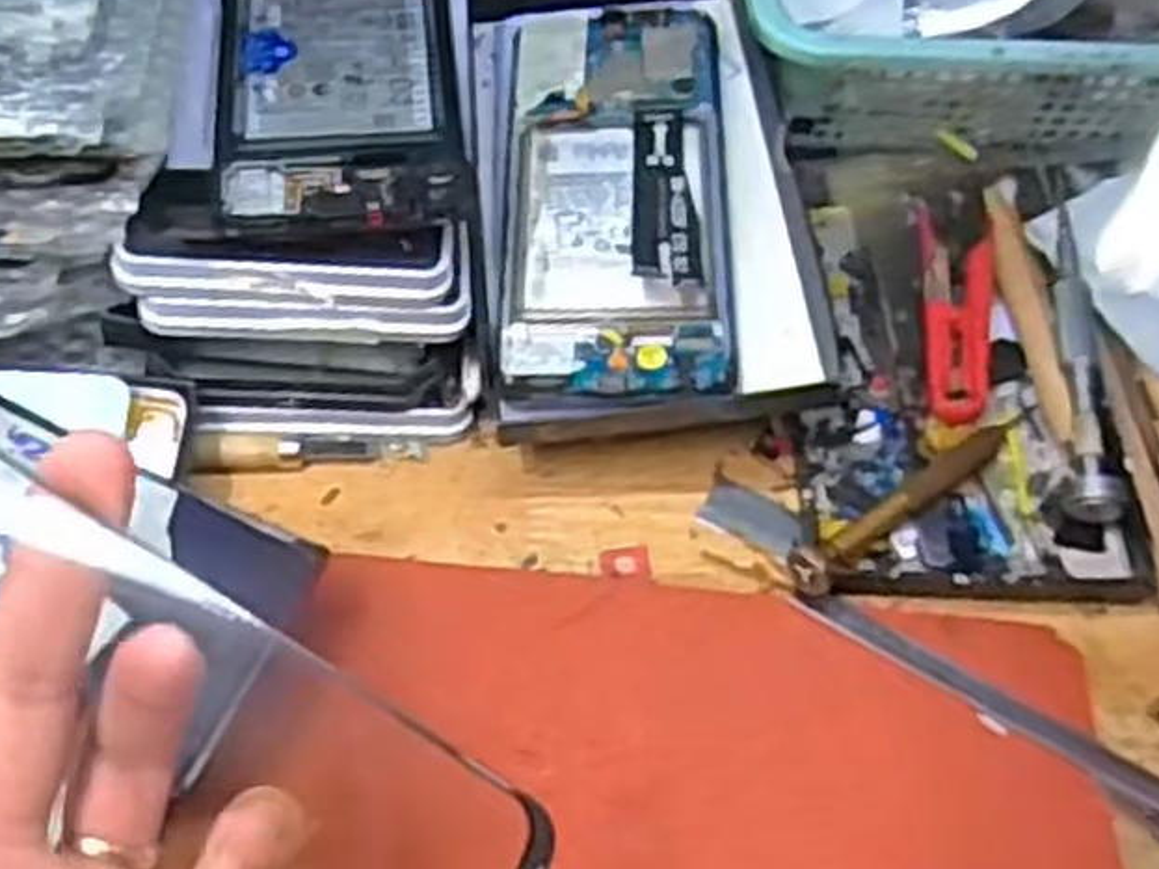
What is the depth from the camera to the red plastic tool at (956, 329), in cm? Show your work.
Edges: (929, 208), (940, 424)
True size across the line of sight ≈ 7.2 cm
Apparent size = √((940 − 929)² + (424 − 208)²) = 216 px
Focal length ≈ 1370 px
Distance from the camera = focal length × true size ÷ apparent size = 1370 × 7.2 ÷ 216 = 45.7 cm
